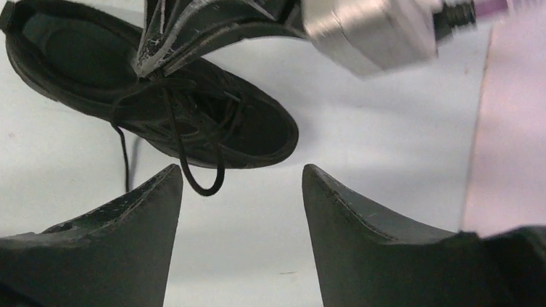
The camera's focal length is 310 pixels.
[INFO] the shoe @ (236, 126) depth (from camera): 28.7 cm
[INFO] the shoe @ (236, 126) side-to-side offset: left 0.4 cm
